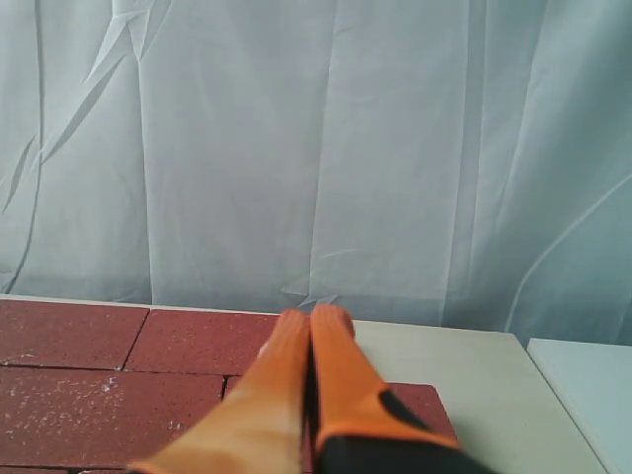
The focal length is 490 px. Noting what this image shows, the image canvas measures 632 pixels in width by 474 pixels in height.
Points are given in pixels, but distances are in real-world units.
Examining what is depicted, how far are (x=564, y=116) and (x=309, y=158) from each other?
0.353 m

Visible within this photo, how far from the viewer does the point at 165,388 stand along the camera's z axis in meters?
0.507

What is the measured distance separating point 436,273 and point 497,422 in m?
0.236

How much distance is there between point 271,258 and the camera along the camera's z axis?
0.746 m

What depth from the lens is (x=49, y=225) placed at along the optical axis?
72.4 cm

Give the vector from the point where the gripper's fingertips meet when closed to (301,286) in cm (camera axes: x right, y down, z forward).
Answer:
(-2.1, 8.0, 64.7)

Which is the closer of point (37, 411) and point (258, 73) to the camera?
point (37, 411)

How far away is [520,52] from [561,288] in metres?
0.376

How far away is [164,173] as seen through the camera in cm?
69.2

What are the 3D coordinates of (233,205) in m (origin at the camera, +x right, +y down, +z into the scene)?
(-0.119, -0.015, 0.712)

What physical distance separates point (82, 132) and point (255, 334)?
0.363 meters

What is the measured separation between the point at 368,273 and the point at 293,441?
2.301 feet

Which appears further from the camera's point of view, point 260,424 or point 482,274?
point 482,274

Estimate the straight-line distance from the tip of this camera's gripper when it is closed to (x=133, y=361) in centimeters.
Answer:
47.9

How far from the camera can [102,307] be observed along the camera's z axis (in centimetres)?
62.2

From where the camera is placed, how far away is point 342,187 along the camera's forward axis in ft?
2.312

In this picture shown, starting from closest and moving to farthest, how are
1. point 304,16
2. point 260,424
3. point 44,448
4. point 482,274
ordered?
1. point 260,424
2. point 44,448
3. point 304,16
4. point 482,274

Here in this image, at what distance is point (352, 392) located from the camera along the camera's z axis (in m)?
0.081

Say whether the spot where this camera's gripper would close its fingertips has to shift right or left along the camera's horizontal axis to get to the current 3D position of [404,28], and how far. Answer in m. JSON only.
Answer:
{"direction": "right", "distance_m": 0.114}

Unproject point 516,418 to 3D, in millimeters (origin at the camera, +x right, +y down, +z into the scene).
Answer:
(245, 246, 598)

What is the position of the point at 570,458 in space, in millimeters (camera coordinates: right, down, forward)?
(285, 271, 549)

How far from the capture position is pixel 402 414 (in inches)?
2.97

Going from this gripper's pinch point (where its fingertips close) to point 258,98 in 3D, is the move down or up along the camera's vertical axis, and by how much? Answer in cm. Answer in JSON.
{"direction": "up", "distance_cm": 19.0}

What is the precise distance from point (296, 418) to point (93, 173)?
0.700 m

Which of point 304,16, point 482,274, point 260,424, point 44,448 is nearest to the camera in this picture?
point 260,424

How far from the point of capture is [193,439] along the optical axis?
6.5 cm

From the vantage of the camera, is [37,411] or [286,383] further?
[37,411]
